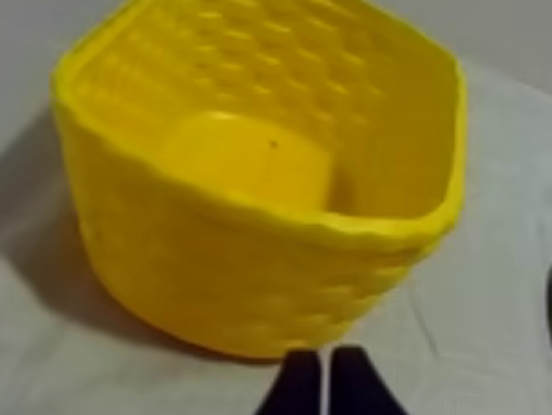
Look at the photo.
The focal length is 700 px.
Where in the image do you see the basket, and how far from the camera (in millimeters)? Format: JSON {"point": [243, 207], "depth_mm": 254}
